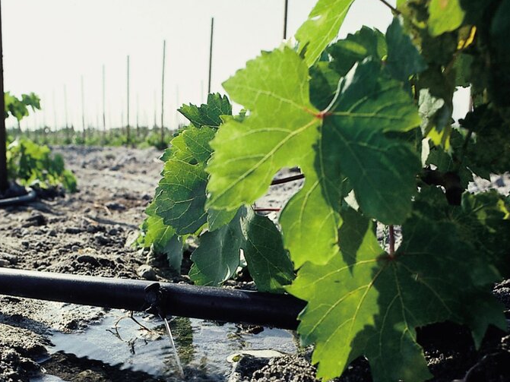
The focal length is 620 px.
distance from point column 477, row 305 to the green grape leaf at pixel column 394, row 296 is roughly four centimetres
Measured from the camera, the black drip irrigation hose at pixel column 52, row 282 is forty-seven centimetres away.
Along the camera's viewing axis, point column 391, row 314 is thirty-one centimetres out.
